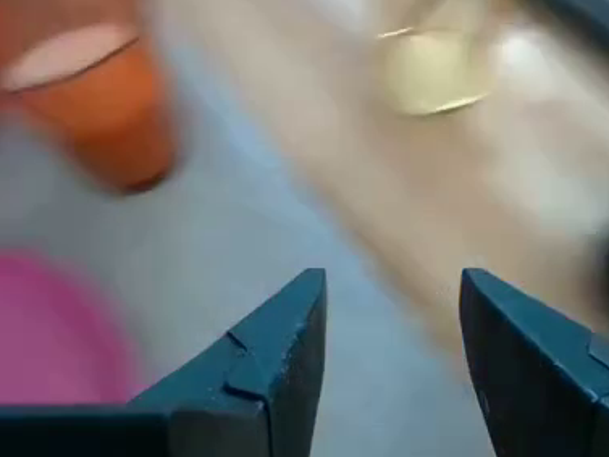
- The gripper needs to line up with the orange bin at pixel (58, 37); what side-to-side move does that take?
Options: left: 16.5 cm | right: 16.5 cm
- left: 16.5 cm
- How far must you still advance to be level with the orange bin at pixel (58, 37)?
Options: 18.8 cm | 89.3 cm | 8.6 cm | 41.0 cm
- 18.8 cm
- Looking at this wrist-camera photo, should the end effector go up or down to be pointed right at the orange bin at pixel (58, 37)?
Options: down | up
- up
